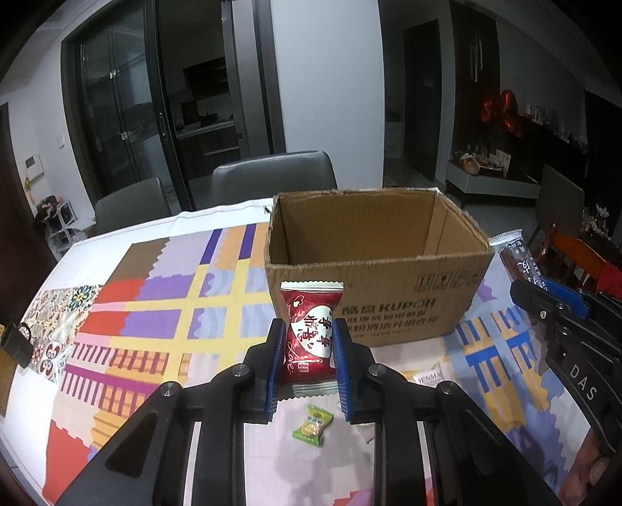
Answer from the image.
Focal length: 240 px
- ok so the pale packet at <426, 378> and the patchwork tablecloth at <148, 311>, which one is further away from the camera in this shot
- The patchwork tablecloth.
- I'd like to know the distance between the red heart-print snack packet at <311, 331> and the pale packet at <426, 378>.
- 9.0 inches.
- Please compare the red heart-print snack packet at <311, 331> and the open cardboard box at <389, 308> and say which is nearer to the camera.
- The red heart-print snack packet.
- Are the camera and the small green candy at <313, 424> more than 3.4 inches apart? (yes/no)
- Yes.
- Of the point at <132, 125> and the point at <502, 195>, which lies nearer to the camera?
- The point at <132, 125>.
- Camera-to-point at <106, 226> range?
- 27.2 inches.
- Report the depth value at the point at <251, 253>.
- 18.5 inches.
